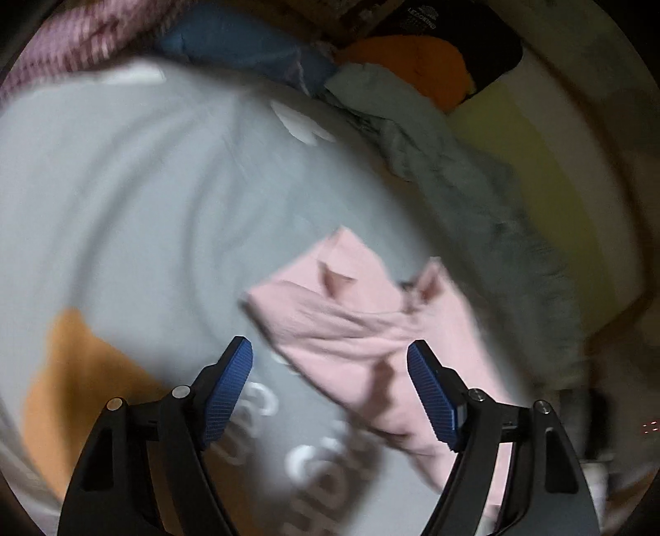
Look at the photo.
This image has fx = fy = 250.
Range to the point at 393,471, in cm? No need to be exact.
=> 11 cm
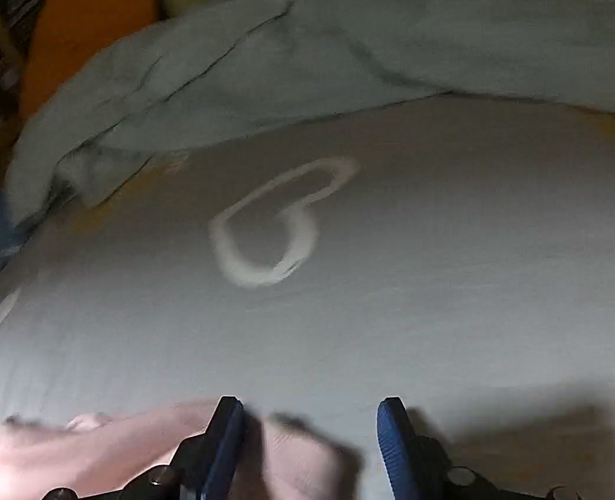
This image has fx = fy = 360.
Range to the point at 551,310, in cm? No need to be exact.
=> 13 cm
